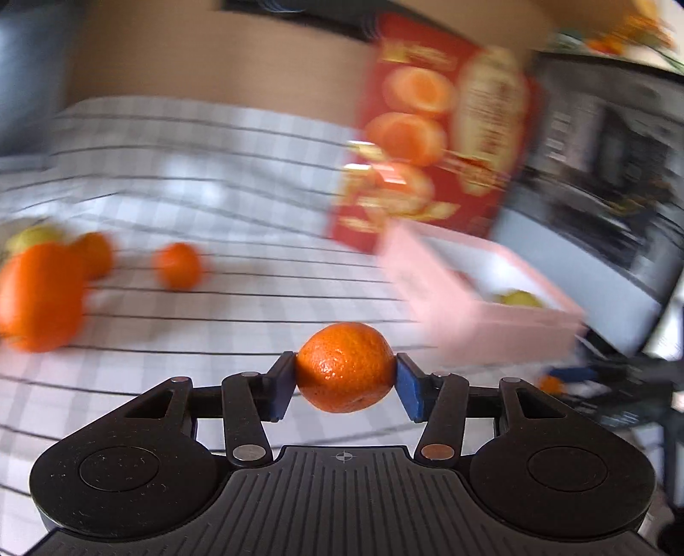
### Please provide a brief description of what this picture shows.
A black robotic gripper holds an orange citrus fruit above a white surface with dark grid lines, with more fruit, a pink box and a red panel blurred in the background.

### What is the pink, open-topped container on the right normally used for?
Holding or storing items

### What's farther from the viewpoint: the point at (116, 443) or the mandarin at (344, 367)?
The mandarin at (344, 367).

### Estimate how far the point at (480, 530) lies from the point at (450, 391) in the physical scene. No need to be exact.
2 inches.

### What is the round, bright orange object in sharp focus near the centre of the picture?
It is a citrus fruit resembling a mandarin.

### Using depth, how far is the mandarin at (344, 367) from the box at (478, 308)? No need to be exact.
6 inches.

### Give the depth of the point at (450, 391) relative to the camera. No need to be exact.
4 inches.

